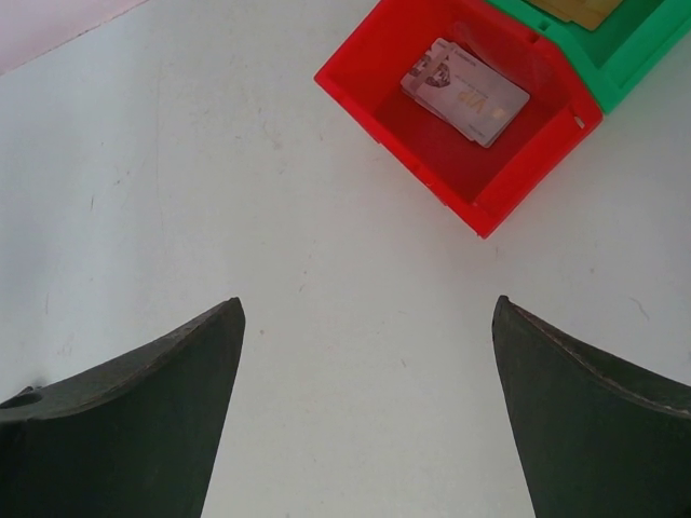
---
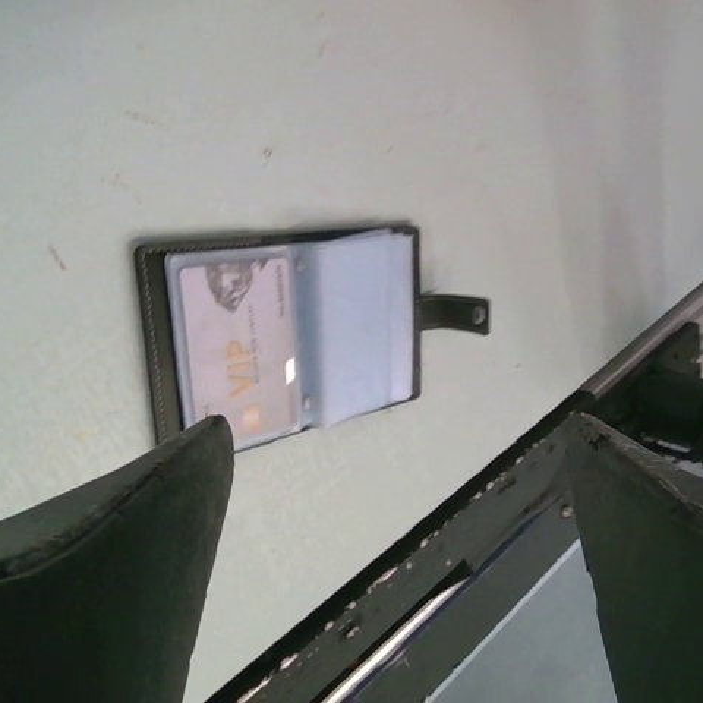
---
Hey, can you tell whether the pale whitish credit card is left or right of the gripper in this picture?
left
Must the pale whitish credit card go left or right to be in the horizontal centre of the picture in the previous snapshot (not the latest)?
left
